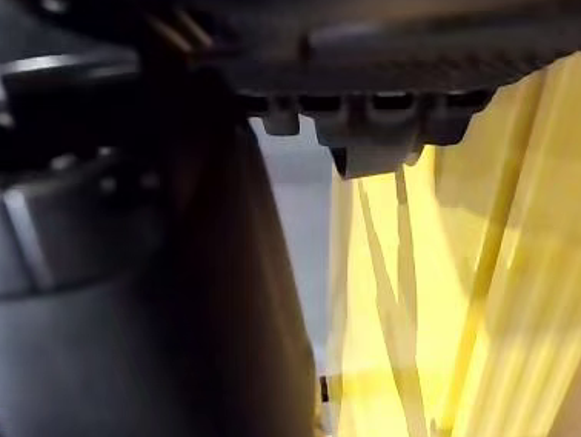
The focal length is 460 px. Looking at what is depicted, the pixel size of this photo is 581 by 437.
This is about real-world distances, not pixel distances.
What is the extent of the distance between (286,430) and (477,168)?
10.6 centimetres

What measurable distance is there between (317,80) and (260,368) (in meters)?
0.044

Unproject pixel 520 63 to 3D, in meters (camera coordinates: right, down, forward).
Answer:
(0.035, -0.023, 0.067)

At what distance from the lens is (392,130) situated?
108mm

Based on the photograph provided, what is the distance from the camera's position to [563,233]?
13.6cm

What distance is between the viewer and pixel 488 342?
16.3 cm

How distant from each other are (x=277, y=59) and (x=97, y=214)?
0.032 metres

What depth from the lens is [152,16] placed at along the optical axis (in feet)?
0.175

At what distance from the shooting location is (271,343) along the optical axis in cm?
7.0

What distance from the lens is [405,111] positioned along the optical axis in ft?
0.336

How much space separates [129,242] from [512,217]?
120mm

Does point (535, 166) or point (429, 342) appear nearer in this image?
point (535, 166)

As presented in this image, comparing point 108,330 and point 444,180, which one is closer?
point 108,330

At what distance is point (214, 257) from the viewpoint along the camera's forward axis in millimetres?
58

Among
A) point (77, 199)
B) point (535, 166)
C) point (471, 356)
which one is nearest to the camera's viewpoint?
point (77, 199)

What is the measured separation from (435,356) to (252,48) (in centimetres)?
17.5

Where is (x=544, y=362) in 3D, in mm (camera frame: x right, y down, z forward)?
(92, 52, 166)

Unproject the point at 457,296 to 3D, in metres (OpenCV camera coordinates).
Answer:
(0.063, 0.029, 0.173)

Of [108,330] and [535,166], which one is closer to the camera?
[108,330]

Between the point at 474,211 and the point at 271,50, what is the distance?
0.368 feet

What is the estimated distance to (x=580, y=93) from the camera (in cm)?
11.3

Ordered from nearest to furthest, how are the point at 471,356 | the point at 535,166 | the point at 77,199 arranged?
1. the point at 77,199
2. the point at 535,166
3. the point at 471,356

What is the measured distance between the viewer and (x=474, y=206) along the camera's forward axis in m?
0.151
